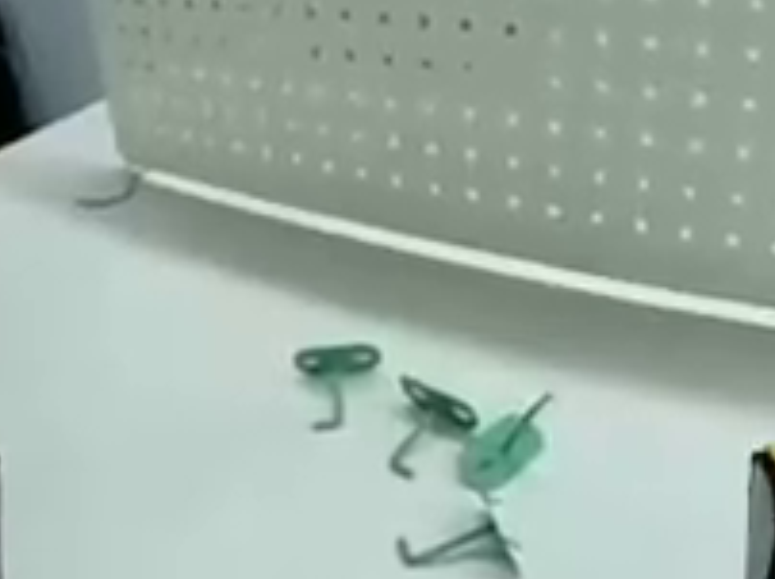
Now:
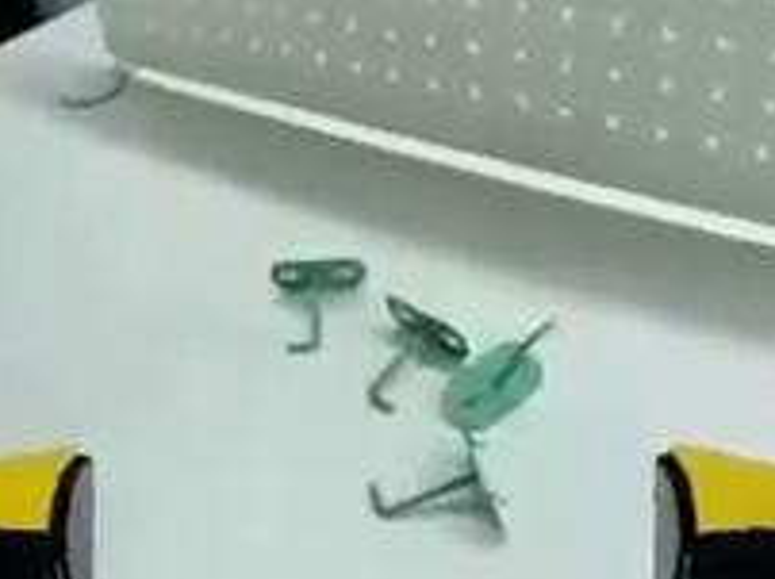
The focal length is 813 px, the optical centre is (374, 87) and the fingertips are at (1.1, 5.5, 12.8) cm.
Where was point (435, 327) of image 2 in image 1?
[446, 403]
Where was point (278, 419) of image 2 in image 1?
[304, 489]
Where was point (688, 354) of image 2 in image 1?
[670, 418]
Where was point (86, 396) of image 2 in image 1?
[114, 468]
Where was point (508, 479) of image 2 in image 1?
[520, 529]
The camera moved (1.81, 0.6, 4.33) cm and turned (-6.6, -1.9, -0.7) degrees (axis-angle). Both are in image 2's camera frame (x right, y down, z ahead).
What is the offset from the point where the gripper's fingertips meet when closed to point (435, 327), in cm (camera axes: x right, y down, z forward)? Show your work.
Same point in image 1: (446, 403)
Lens distortion: large, but it mostly cancels out here
With the camera's turn undone = (446, 403) rotated by (6.6, 1.9, 0.7) degrees = (467, 301)
Parallax in x = 467 - 435 = 32 px
Pixels from centre = 467 - 374 = 93 px
Depth = (focal length * move right - pixels from centre * move ahead) / parallax = (813 * 1.81 - 93 * 4.33) / 32 = (1471.53 - 402.69) / 32 = 1068.84 / 32 = 33.4 cm
Right of the camera: about 2.6 cm
Down from the camera: about 10.2 cm
Offset = (right, down, depth) - fingertips = (2.6, 10.2, 33.4) - (1.1, 5.5, 12.8) = (1.5, 4.7, 20.6) cm
Between the fingers? no
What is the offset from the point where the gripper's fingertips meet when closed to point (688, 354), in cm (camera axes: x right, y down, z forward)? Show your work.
Same point in image 1: (670, 418)
Lens distortion: too large to triangulate
Depth: about 30.9 cm
Right of the camera: about 13.2 cm
Down from the camera: about 11.2 cm
Offset = (right, down, depth) - fingertips = (13.2, 11.2, 30.9) - (1.1, 5.5, 12.8) = (12.1, 5.7, 18.1) cm
Between the fingers? no
